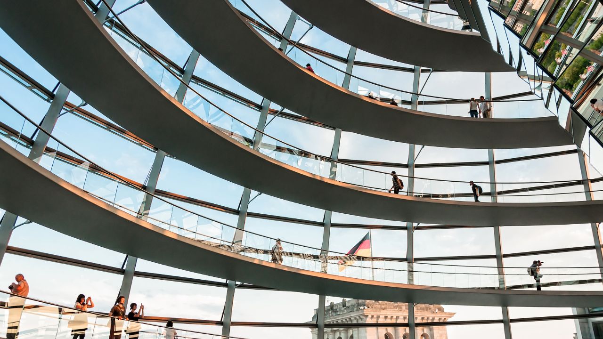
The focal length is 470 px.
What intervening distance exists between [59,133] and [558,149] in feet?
71.9

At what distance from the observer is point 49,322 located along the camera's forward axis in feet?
32.9

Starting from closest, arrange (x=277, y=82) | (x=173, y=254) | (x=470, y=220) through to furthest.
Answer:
(x=173, y=254) → (x=277, y=82) → (x=470, y=220)

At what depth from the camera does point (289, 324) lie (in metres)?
18.7

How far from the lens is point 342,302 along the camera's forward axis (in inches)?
789

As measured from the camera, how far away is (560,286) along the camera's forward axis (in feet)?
62.6

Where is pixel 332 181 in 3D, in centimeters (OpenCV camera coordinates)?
(121, 45, 1820)

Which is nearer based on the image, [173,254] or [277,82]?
[173,254]

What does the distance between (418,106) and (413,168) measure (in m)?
3.11

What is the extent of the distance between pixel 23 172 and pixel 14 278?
3.84 metres

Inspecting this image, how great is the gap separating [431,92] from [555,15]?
51.6ft

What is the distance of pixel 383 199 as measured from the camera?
1903 cm

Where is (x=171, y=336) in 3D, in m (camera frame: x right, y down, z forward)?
(-3.67, 4.72, 13.16)

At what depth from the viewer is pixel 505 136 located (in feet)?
67.8

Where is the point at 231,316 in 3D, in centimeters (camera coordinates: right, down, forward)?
(-261, 546, 1723)

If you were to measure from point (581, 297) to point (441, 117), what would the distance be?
9163 millimetres

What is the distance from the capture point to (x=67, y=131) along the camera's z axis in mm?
14031

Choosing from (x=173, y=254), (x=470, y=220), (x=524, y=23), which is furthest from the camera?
(x=470, y=220)

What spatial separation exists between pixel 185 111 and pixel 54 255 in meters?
5.62

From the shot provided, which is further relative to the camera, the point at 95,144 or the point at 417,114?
the point at 417,114

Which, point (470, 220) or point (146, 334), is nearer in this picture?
point (146, 334)

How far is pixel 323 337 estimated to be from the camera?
1905 centimetres

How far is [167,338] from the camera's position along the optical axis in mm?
13000
